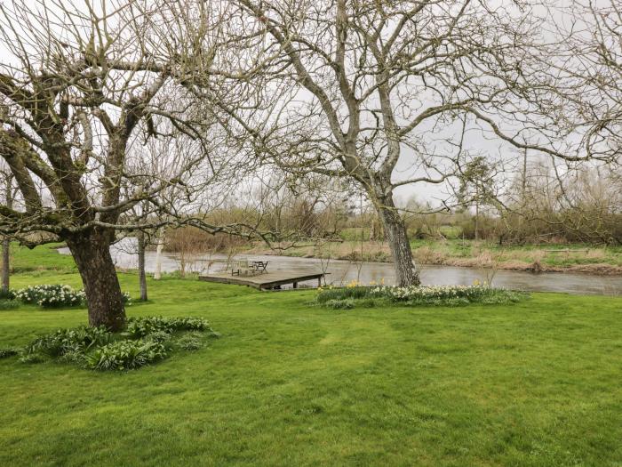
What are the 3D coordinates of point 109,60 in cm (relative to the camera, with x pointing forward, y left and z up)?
(521, 243, 208)

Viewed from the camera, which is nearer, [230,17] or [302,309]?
[230,17]

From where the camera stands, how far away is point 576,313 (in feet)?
34.8

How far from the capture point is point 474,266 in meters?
27.6

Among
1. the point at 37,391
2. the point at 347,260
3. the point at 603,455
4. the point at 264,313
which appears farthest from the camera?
the point at 347,260

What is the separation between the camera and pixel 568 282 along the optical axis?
21125 millimetres

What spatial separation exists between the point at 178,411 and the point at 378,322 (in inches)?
219

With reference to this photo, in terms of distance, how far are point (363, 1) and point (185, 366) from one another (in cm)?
613

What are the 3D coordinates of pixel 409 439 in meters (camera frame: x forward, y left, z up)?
(4.41, -1.00, -2.10)

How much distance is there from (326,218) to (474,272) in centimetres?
1464

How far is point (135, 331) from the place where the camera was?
26.2 feet

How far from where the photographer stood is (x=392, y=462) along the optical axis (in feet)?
13.1

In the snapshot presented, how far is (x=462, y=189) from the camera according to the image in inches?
286

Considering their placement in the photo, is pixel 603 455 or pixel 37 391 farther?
pixel 37 391

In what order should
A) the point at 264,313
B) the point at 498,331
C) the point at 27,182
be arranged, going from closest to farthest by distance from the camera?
the point at 27,182 → the point at 498,331 → the point at 264,313

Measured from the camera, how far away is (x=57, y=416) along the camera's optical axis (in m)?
5.12

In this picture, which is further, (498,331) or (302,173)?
(498,331)

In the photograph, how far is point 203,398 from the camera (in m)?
5.56

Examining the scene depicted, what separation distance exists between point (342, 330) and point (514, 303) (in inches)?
227

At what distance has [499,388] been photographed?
5.65 m

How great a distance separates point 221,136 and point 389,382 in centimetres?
447

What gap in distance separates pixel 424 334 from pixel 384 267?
20.3m

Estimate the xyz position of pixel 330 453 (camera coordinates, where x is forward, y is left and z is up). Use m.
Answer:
(4.19, -0.18, -2.12)
